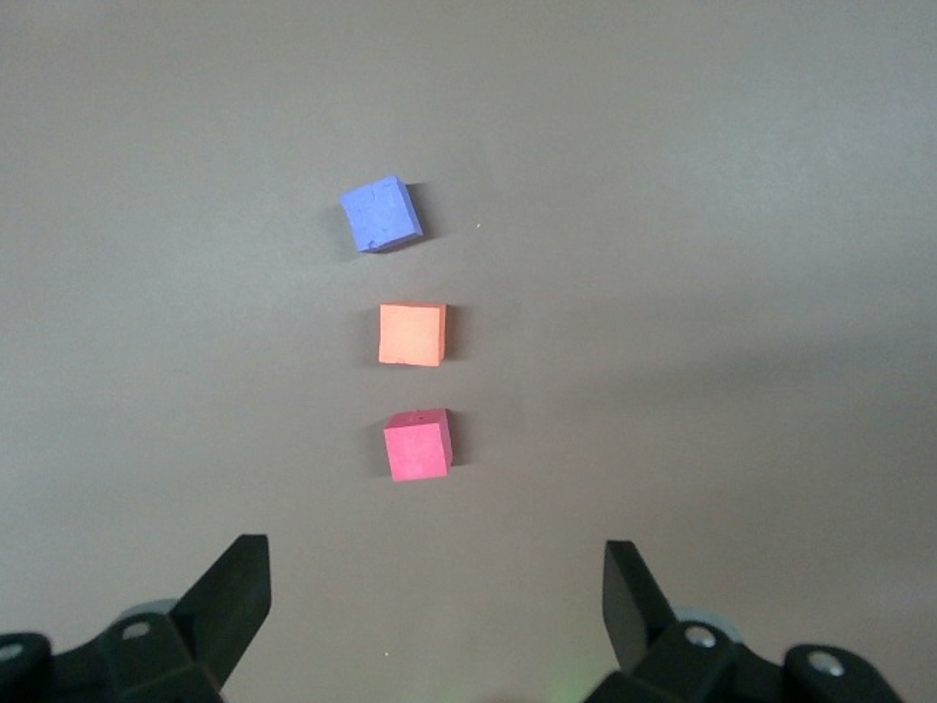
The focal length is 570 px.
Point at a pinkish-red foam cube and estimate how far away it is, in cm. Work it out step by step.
Pixel: (417, 440)
Edge pixels: (386, 449), (450, 440)
Size in the image = √((450 − 386)² + (449 − 440)²) = 65 px
Actual size ≈ 6.8 cm
Depth = focal length × actual size ÷ size in the image = 570 × 6.8 ÷ 65 = 59.6 cm
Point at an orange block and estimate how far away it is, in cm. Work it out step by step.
Pixel: (412, 325)
Edge pixels: (381, 333), (444, 335)
Size in the image = √((444 − 381)² + (335 − 333)²) = 63 px
Actual size ≈ 6.5 cm
Depth = focal length × actual size ÷ size in the image = 570 × 6.5 ÷ 63 = 58.8 cm
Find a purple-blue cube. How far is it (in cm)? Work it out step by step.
Pixel: (382, 216)
Edge pixels: (370, 184), (392, 246)
Size in the image = √((392 − 370)² + (246 − 184)²) = 66 px
Actual size ≈ 6.4 cm
Depth = focal length × actual size ÷ size in the image = 570 × 6.4 ÷ 66 = 55.3 cm
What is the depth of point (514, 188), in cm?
60.7
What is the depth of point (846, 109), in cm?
57.6
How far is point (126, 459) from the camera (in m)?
0.680
